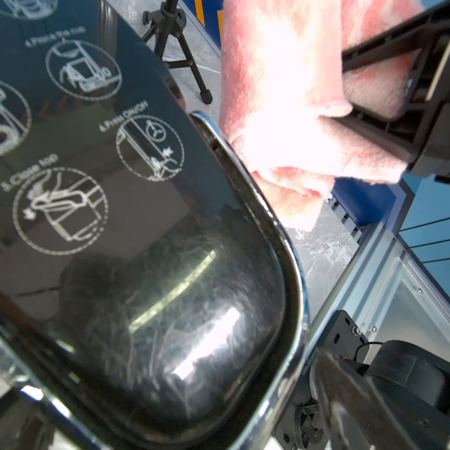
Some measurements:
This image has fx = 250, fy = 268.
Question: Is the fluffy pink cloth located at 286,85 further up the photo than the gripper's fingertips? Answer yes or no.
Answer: Yes.

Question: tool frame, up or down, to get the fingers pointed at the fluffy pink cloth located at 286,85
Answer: Up.

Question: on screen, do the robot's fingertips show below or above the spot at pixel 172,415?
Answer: Above.

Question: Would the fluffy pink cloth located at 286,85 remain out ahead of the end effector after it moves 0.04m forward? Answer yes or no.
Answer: Yes.

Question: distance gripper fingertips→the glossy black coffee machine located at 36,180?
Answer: 0.079m.

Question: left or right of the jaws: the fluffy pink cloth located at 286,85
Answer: Right.

